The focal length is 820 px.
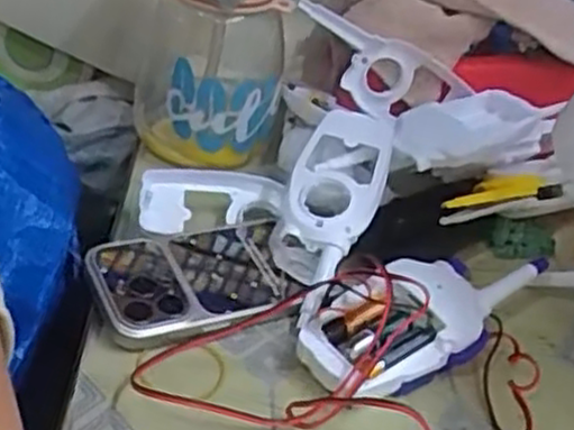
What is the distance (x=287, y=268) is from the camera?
52.2 cm

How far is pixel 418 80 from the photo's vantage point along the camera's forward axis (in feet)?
2.02

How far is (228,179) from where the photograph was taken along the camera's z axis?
554 millimetres

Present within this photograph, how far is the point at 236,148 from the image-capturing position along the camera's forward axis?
0.61 metres

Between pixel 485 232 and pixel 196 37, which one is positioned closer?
pixel 485 232

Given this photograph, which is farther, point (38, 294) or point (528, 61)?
point (528, 61)

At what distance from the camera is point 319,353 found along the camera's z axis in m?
0.42

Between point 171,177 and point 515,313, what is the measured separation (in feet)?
0.78

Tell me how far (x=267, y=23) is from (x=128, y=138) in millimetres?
189

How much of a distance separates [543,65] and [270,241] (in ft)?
0.81

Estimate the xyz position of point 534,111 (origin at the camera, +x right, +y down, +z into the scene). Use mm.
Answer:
(169, -71, 569)

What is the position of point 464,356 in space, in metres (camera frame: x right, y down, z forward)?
(0.095, 0.076, 0.445)

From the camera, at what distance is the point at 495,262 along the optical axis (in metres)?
0.56

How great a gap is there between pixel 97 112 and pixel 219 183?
257 millimetres

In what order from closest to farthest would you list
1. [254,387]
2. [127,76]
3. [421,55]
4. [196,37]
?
[254,387]
[421,55]
[196,37]
[127,76]

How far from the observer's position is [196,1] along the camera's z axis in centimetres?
55.5

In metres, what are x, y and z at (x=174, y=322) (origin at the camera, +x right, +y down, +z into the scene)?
(-0.061, 0.058, 0.438)

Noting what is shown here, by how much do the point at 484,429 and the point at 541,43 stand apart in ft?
1.00

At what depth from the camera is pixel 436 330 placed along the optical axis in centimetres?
43.9

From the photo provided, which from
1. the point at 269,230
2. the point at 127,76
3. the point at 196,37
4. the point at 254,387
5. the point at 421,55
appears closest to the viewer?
the point at 254,387

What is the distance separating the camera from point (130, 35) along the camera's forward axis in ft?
2.44

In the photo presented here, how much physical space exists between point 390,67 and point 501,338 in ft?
0.76

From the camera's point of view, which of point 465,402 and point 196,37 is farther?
point 196,37
